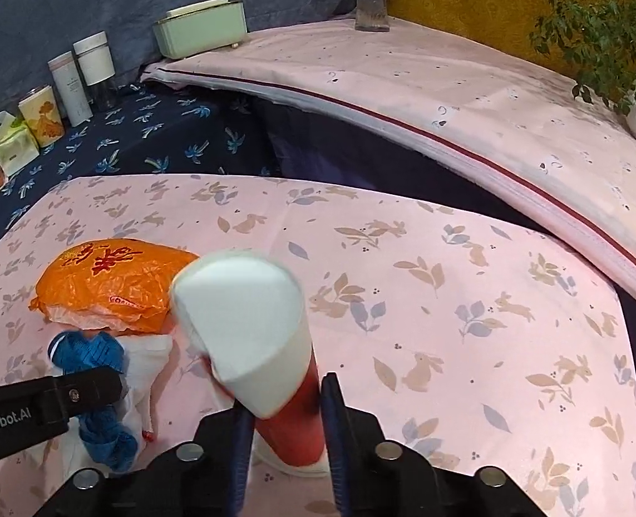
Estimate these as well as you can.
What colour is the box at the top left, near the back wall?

The box is pale green.

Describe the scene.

A dark gripper reaches over a table with a patterned pink cloth, around a red and white cup-like object. An orange package and a white item with a blue wrap sit to the left. Behind are a dark blue patterned cloth with several containers, a raised pink surface and a leafy plant.

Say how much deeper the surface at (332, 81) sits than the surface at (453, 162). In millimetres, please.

85

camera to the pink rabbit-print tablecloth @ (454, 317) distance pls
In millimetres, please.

195

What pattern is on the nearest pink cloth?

Leaf sprigs and rabbits

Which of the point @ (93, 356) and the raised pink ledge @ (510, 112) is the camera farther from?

raised pink ledge

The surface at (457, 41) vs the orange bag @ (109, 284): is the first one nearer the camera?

no

